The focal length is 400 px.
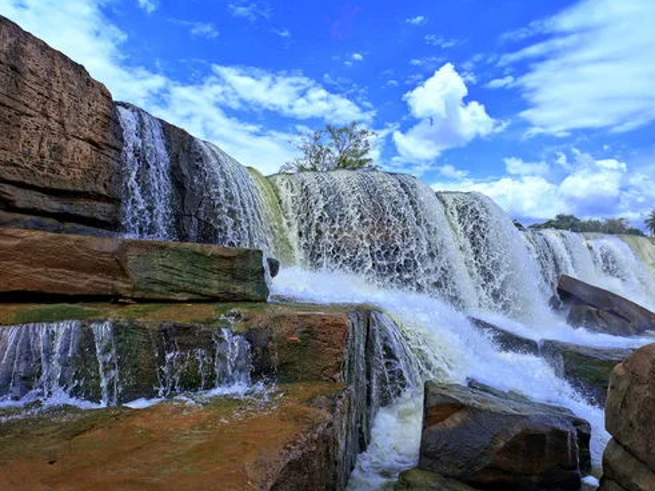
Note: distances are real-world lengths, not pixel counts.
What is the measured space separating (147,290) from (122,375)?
1.36 m

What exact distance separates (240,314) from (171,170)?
5.98 metres

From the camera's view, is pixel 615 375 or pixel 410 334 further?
pixel 410 334

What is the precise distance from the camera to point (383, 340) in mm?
5902

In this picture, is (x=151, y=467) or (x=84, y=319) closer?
(x=151, y=467)

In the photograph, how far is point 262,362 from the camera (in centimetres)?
422

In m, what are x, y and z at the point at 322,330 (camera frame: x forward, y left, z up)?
(4.24, 0.05, -0.89)

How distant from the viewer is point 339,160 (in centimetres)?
3180

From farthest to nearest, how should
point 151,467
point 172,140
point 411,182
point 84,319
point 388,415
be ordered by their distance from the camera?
point 411,182
point 172,140
point 388,415
point 84,319
point 151,467

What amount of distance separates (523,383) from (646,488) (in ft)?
14.4

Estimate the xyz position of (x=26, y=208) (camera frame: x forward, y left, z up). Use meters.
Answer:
(6.36, 4.54, 0.55)

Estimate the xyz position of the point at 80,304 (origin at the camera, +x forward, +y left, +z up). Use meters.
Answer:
(4.81, 2.83, -0.69)

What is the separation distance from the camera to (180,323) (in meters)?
4.25

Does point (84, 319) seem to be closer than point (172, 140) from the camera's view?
Yes

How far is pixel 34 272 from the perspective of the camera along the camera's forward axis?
4820 mm

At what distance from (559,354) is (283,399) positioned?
244 inches

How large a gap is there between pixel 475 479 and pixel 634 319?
11.6m

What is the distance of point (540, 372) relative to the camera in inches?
289

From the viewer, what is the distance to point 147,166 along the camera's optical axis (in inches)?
345

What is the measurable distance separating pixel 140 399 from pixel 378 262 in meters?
8.63

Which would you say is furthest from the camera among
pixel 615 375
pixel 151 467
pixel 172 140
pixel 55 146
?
pixel 172 140

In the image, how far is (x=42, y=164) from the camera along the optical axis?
21.6 feet

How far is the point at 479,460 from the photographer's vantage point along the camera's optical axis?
3.86m
